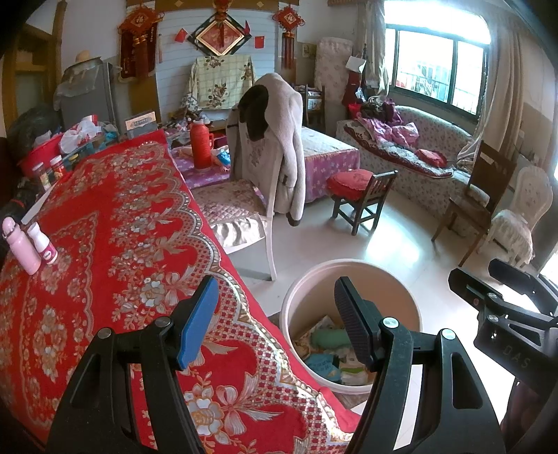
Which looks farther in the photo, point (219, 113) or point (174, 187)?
point (219, 113)

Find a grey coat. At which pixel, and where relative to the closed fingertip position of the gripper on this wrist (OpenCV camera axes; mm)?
[279,140], offset (12, -316, 517)

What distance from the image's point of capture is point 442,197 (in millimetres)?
1538

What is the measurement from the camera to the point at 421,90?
2.146 m

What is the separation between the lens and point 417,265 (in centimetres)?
128.9

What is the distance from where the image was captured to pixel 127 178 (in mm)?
603

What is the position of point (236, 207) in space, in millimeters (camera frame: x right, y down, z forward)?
(-176, -95, 949)

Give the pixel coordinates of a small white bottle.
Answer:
[42, 243]

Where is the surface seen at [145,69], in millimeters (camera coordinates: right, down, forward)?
(-1508, -1841, 1634)

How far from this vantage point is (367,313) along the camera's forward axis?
3.29 inches

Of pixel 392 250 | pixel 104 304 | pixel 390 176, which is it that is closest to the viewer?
pixel 104 304

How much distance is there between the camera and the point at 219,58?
200.4 centimetres

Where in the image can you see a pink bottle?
(21,244)

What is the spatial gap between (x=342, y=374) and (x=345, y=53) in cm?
357.8

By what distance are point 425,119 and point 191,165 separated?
2.630 meters

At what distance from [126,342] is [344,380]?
0.399 m

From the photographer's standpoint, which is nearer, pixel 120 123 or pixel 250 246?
pixel 250 246

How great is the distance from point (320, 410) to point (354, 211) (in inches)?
63.88

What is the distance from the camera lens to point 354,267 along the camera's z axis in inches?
16.28

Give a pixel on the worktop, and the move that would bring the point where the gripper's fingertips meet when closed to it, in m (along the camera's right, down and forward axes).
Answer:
[105, 217], offset (-0.459, -0.066, 0.314)

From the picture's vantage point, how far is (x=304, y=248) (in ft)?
4.601
